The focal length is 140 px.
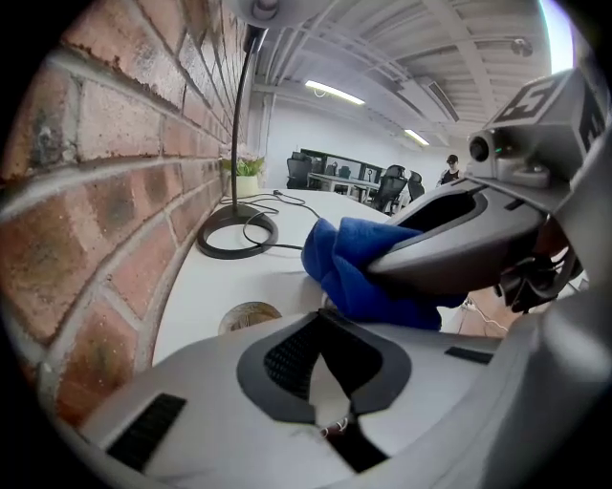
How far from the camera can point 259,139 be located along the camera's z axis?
2825 mm

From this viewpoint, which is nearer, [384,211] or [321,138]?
[384,211]

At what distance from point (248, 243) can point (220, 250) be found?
0.170ft

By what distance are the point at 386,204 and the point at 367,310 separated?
2.12 m

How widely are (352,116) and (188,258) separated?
4470mm

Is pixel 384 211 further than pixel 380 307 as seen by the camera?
Yes

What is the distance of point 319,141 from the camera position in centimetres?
335.1

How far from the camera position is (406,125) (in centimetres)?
304.0

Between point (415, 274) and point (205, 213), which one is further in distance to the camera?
point (205, 213)

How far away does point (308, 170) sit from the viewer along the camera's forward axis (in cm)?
295.4

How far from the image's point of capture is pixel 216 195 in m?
0.39

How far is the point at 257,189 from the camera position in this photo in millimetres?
542

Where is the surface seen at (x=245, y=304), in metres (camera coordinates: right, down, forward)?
(-0.073, 0.066, 0.129)

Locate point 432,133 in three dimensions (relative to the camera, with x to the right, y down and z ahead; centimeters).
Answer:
(318.8, -294.9, 281.0)

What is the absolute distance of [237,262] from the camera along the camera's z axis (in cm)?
18.3

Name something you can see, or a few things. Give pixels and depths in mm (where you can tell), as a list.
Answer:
- brick wall (86, 180)
- small round brownish disc (250, 315): 121 mm

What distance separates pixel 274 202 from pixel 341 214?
228 millimetres

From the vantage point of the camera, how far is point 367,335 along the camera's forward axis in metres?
0.06
